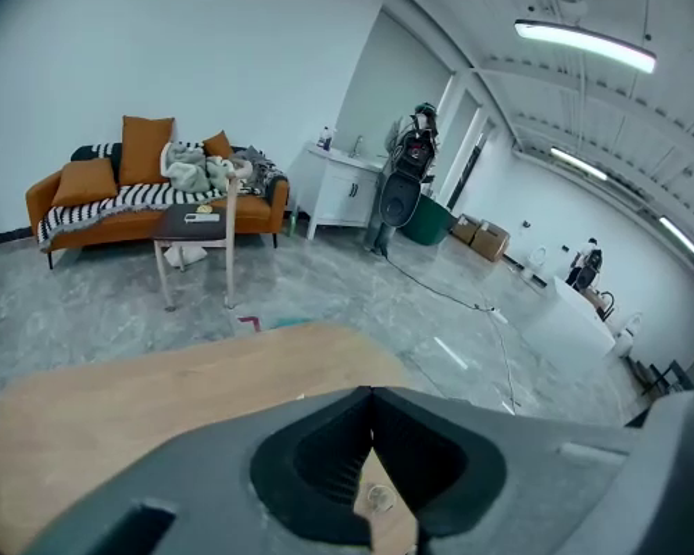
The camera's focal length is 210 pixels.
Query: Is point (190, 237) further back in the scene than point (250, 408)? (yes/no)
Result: yes
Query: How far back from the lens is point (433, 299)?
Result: 1.72 metres
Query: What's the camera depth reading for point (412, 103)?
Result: 2.14 metres
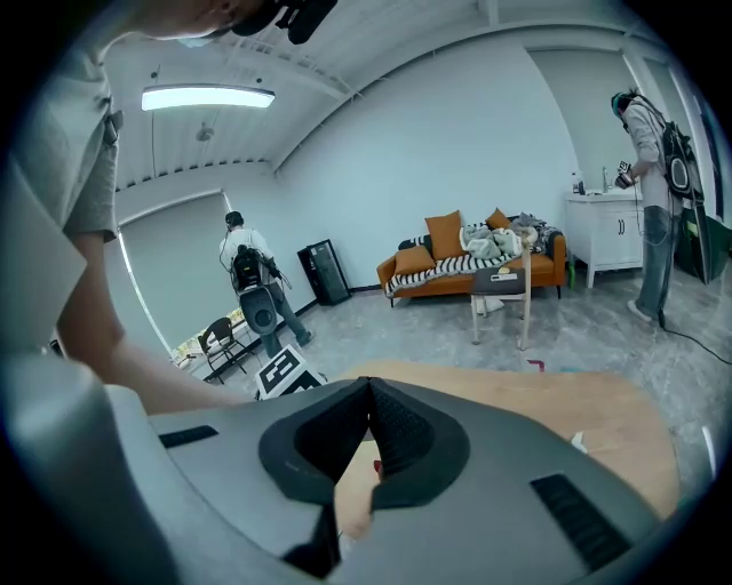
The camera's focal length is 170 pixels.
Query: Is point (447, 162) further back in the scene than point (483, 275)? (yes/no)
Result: yes
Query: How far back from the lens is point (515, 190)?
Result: 1.26 metres
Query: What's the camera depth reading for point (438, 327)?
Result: 1.39 metres
